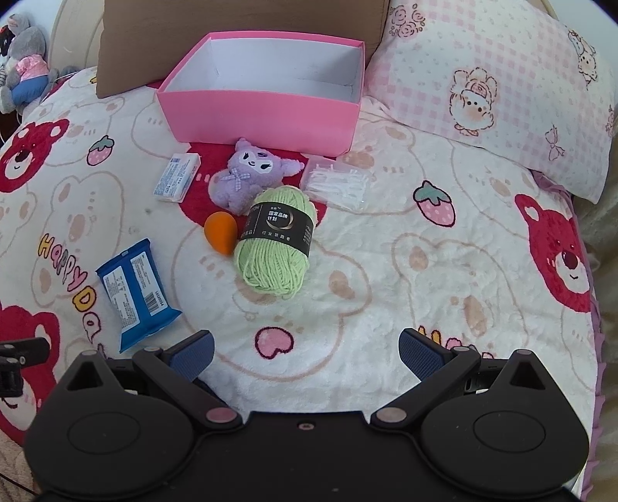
### How far does the blue wipes pack at (135, 293) sit from point (114, 176), in centimeters? Just the number.
22.8

### Can you tell how far point (486, 189) is from the camera, in centimeters? Just the number.
40.3

### Tell me how far it is between the white carton at (178, 176) and the bear-print blanket at (424, 270). I need it in centimeters. Just the number.
34.5

